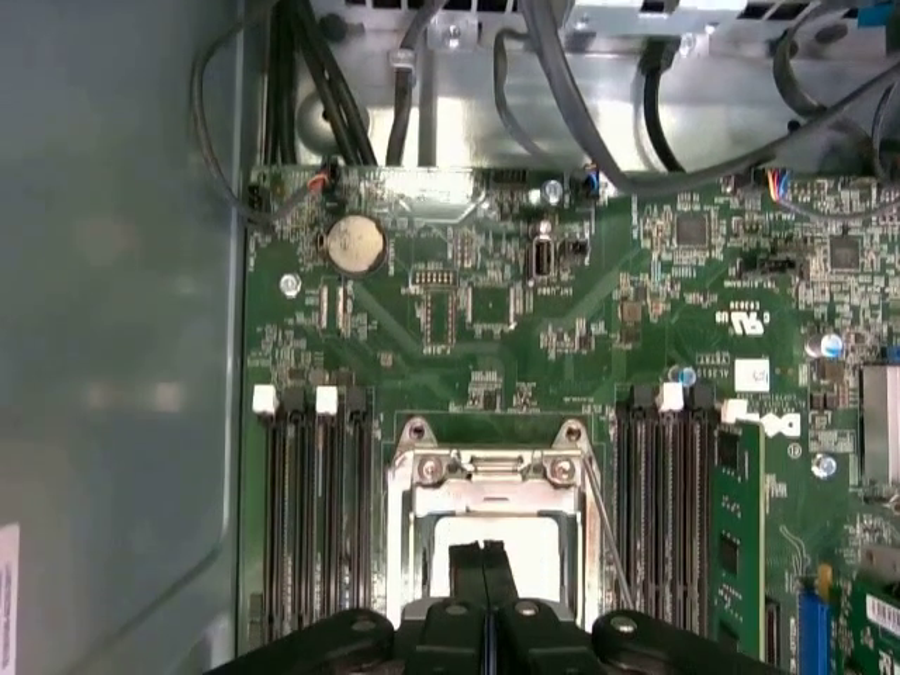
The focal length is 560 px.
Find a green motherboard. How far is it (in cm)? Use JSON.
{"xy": [708, 329], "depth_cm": 20.3}
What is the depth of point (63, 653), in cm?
10.9
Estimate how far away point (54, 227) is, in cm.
10.3
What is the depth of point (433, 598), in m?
0.116
